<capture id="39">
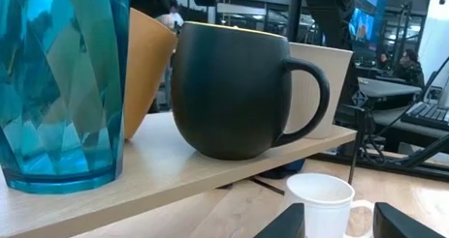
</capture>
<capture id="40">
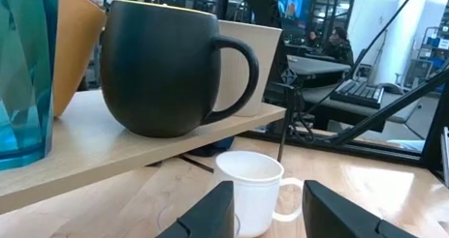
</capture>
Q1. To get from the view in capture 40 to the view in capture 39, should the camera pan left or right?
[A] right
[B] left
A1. B

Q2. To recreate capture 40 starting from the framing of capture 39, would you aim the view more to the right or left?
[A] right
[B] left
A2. A

